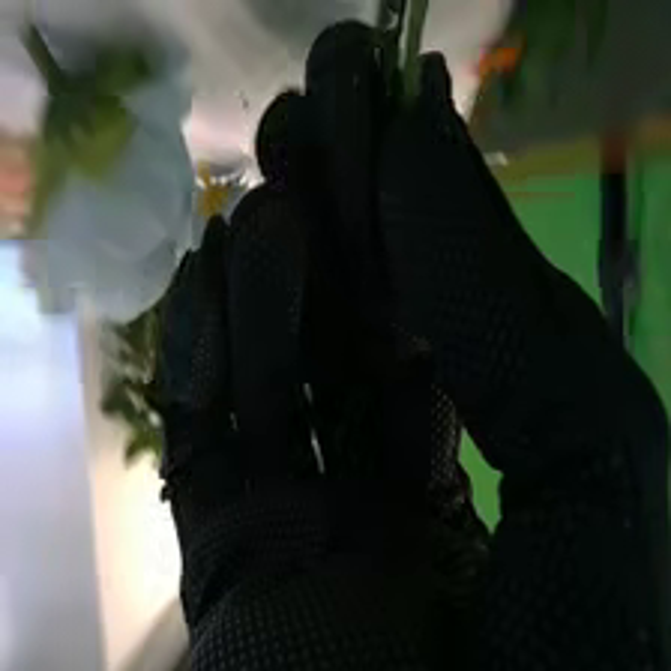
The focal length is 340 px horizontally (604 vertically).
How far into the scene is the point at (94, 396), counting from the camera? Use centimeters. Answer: approximately 259.4 cm
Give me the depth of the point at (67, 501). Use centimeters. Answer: approximately 255.3 cm
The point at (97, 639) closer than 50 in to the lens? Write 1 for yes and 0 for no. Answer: 0
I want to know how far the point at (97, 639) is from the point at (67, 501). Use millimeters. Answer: approximately 650 mm
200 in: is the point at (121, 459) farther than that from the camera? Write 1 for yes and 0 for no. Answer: 0
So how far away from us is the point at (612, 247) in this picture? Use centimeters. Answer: approximately 34.6 cm
